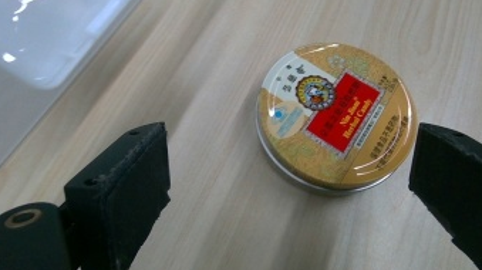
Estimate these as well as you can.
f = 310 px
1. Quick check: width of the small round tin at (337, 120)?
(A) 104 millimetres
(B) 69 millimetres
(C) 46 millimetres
B
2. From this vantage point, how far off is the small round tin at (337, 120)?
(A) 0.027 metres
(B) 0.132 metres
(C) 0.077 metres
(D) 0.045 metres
B
